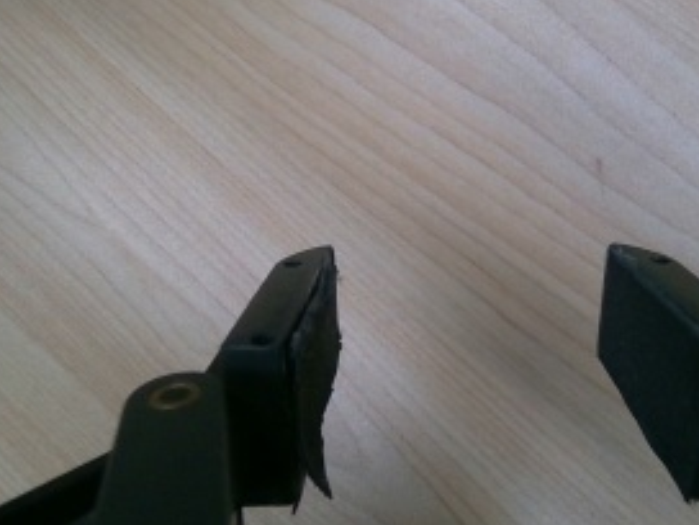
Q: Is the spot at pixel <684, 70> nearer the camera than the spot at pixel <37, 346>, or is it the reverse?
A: the spot at pixel <684, 70>
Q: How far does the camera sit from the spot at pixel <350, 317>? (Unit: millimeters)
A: 155 millimetres
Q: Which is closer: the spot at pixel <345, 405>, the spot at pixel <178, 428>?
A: the spot at pixel <178, 428>
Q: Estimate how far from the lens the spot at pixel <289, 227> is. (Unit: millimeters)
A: 159 millimetres
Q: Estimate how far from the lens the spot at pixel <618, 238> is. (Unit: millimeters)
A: 139 millimetres
